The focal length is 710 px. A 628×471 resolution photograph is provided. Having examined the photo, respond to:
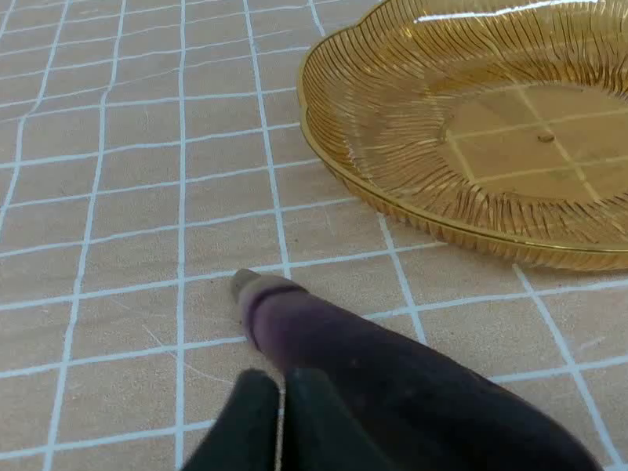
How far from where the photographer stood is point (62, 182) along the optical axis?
379 mm

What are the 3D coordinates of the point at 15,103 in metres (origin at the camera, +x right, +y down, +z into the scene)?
(-0.196, -0.087, 0.454)

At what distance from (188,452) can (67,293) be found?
107 millimetres

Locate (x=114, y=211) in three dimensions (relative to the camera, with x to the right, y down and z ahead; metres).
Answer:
(-0.102, -0.012, 0.354)

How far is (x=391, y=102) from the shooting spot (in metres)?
0.400

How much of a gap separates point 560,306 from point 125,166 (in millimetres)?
233

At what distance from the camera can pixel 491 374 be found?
0.262 metres

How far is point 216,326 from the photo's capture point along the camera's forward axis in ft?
0.950

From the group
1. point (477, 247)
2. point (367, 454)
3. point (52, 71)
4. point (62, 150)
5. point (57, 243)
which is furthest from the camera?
point (52, 71)

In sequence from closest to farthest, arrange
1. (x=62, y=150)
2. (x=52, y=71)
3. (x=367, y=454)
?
(x=367, y=454) < (x=62, y=150) < (x=52, y=71)

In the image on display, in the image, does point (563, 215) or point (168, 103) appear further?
point (168, 103)

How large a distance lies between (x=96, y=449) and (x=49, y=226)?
0.462ft

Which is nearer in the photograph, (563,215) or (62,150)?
(563,215)

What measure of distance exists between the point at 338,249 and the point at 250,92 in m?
0.156

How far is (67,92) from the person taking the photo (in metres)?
0.457

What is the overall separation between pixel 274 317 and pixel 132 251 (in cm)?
11.5

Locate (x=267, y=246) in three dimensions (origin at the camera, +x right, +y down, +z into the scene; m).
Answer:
(-0.021, 0.005, 0.325)

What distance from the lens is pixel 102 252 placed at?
13.06 inches

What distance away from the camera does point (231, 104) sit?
42.3cm

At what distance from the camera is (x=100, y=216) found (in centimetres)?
35.3

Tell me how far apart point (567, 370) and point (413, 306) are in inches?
2.39

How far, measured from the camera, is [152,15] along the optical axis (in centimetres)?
53.3
